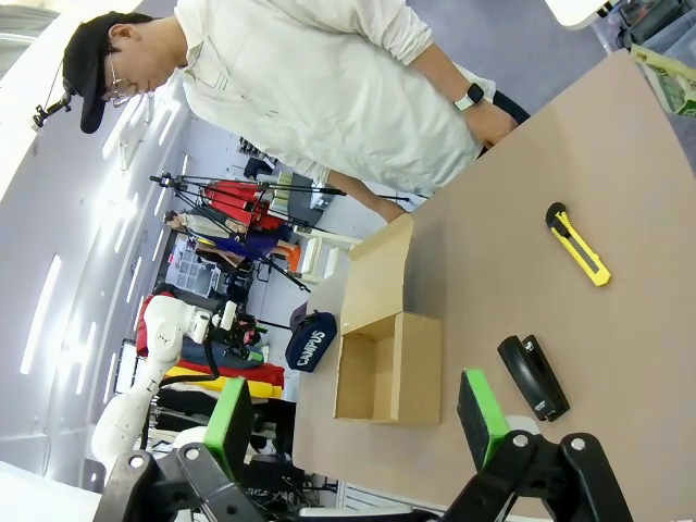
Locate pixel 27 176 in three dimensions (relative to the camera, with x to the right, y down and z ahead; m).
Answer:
(-2.249, -0.650, 2.042)

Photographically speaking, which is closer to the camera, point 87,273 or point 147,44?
point 147,44

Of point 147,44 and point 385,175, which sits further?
point 385,175

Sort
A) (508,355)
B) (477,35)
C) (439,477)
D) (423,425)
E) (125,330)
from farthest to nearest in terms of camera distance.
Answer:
(125,330) → (477,35) → (423,425) → (439,477) → (508,355)

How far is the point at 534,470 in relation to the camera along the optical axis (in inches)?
3.39

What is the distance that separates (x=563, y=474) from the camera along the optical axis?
83mm

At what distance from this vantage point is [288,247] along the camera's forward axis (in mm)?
4942

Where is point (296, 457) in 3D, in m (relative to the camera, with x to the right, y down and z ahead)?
(-0.165, 0.589, 1.133)

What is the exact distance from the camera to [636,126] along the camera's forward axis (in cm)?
38.0

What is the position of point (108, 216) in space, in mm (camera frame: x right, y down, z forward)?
(-3133, -684, 4438)

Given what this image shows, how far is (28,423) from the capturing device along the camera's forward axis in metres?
2.569

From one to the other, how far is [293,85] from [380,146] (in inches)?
8.42

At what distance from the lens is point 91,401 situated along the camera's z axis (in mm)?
5104

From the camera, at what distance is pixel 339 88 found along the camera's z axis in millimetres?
678

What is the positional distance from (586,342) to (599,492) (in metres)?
0.408

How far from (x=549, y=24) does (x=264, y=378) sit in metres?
2.442

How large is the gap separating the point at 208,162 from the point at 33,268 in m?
3.551

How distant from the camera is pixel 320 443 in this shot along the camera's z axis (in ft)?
3.300

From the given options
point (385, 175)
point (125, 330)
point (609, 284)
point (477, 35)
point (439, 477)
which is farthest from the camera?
point (125, 330)

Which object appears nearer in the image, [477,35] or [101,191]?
[477,35]

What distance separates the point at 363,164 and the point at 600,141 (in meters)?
0.507

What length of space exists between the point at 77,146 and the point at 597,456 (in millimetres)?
3845

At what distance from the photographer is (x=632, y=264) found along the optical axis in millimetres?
370
